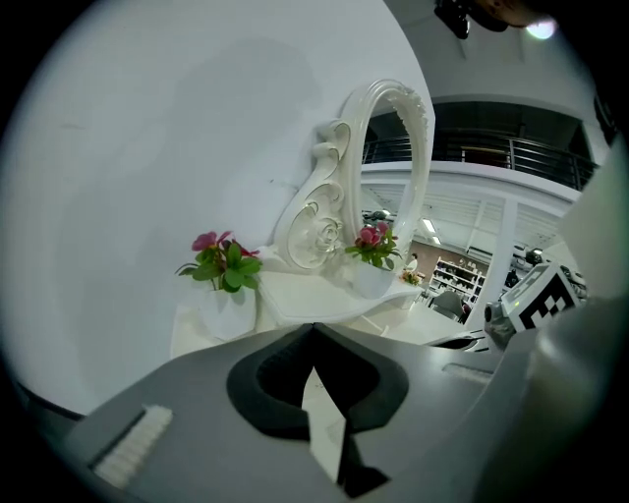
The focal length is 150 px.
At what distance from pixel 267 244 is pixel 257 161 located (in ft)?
0.479

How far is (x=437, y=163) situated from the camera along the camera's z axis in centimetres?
190.4

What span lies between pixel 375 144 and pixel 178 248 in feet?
15.043

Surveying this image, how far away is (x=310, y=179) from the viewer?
0.266 meters

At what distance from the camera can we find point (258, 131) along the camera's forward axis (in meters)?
0.201

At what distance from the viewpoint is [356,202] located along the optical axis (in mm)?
309

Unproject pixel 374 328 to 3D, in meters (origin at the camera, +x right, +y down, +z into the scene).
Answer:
(0.153, 0.198, 0.334)

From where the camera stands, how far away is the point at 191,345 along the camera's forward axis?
0.145 m

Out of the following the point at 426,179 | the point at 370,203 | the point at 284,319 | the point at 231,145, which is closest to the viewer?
the point at 284,319

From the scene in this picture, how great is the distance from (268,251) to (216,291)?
0.369ft

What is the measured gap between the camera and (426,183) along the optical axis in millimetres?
581

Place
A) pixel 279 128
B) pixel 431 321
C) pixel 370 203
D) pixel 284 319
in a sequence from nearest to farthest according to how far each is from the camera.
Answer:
pixel 284 319, pixel 279 128, pixel 431 321, pixel 370 203

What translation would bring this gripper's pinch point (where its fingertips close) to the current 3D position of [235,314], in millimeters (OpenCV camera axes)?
(-110, 30, 60)

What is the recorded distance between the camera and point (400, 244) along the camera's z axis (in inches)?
21.38

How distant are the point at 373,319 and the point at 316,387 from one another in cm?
27.5

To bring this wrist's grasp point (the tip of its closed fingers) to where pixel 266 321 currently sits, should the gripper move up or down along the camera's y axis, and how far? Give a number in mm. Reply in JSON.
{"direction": "down", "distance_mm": 43}

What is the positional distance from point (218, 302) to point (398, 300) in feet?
1.817

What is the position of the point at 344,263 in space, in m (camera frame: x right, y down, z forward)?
(0.076, 0.033, 0.367)

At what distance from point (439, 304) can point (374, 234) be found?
6.727 feet

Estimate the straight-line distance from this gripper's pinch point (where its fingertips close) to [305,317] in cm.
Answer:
6.4

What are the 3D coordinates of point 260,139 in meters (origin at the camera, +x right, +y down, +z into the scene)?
(-0.090, -0.187, 0.208)

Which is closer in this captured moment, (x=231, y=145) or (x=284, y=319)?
(x=284, y=319)

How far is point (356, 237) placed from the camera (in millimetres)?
337

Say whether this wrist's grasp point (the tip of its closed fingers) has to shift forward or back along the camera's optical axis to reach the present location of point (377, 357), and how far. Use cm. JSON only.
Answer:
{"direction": "back", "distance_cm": 5.1}

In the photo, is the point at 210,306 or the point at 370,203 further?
the point at 370,203

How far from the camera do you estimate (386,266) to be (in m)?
0.274
